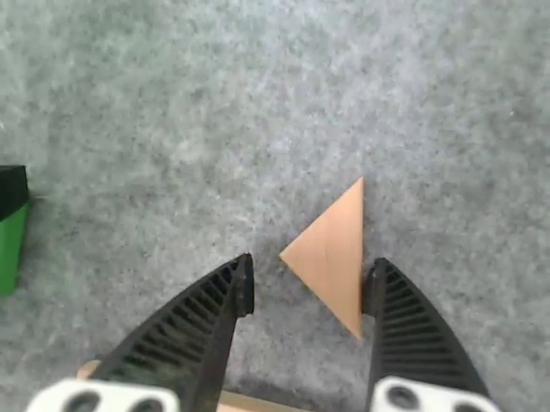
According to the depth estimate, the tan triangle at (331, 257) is one hundred twenty-one millimetres from the camera.
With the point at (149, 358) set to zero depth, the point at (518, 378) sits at thirty-nine millimetres.
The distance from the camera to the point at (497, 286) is one hundred twenty-four millimetres.
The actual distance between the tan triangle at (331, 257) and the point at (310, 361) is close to thirty-five millimetres.
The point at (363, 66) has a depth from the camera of one hundred twenty-nine millimetres.
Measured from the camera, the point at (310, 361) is one hundred twenty-six millimetres away.
